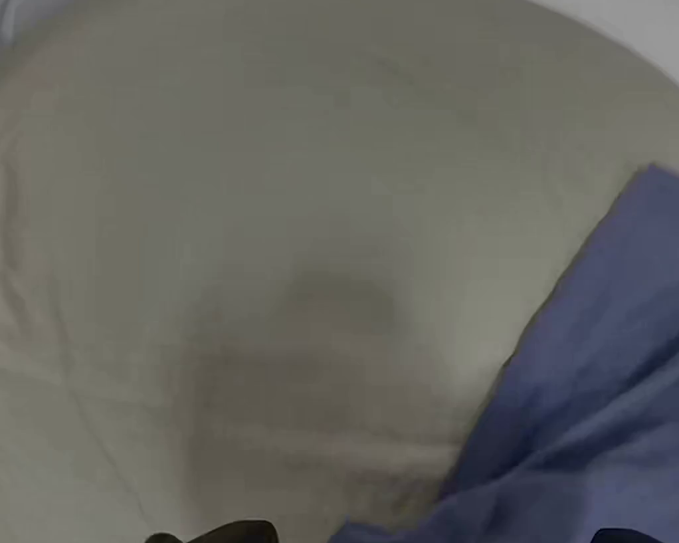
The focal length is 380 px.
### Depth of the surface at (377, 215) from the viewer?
approx. 7.6 inches

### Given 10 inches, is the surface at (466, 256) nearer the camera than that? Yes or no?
yes

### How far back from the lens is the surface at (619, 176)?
approx. 9.5 inches

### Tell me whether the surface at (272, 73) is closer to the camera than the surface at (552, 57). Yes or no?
yes

